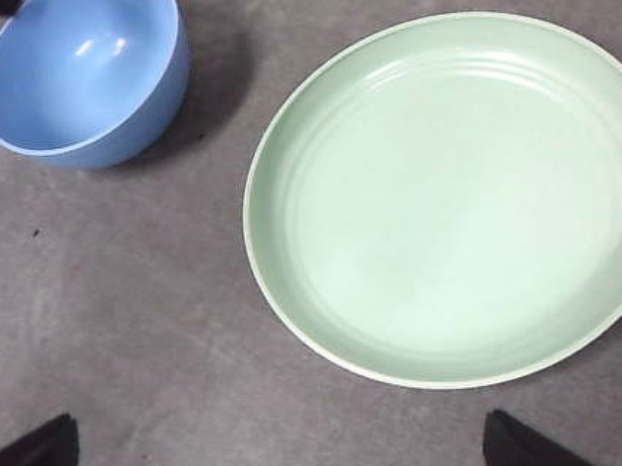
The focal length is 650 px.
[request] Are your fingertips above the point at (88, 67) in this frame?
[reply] No.
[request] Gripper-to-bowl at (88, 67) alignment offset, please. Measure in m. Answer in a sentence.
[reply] Correction is 0.127 meters to the left and 0.043 meters up.
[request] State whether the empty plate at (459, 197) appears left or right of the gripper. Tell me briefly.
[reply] The empty plate? right.
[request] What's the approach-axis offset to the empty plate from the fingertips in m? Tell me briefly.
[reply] Something like 0.221 meters.
